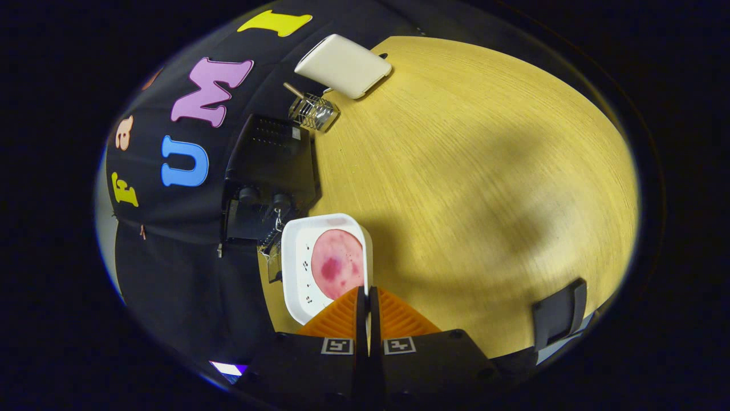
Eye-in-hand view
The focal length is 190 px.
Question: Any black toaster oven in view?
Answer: yep

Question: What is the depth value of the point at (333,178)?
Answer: about 13.9 in

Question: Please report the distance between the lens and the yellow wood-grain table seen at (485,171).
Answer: about 6.2 in

